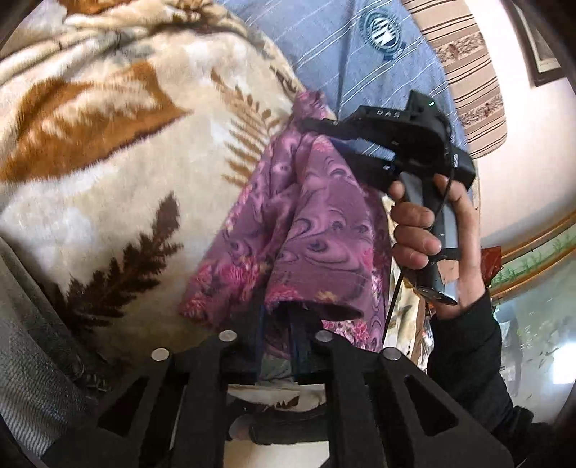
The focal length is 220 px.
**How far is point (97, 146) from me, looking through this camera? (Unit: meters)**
0.084 meters

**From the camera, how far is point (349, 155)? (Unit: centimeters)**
21.7 centimeters

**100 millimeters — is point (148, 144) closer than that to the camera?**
no

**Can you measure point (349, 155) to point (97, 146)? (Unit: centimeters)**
22.3 centimeters

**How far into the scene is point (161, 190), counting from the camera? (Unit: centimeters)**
12.5 centimeters

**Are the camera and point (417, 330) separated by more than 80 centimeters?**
no

